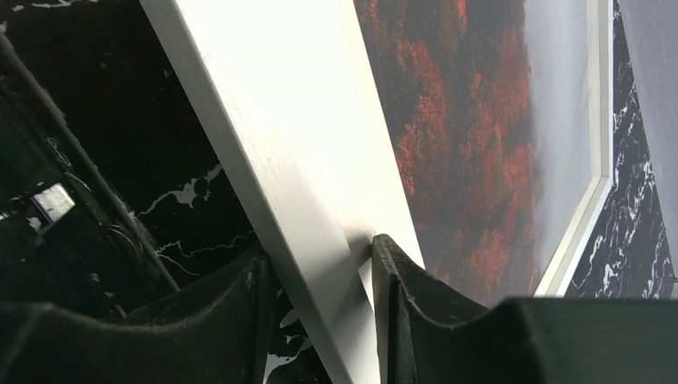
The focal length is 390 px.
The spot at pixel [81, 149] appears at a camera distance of 0.141 m.
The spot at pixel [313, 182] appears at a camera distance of 0.131 m.
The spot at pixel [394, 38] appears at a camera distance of 0.177 m.
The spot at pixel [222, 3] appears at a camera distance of 0.110 m.
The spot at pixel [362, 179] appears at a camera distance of 0.162 m.
